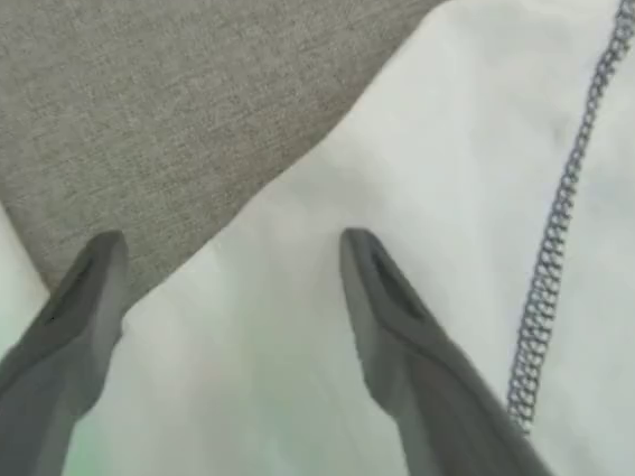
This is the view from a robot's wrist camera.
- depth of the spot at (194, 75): 0.125 m
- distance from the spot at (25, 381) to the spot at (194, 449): 0.058 m
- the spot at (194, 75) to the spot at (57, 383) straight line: 0.079 m
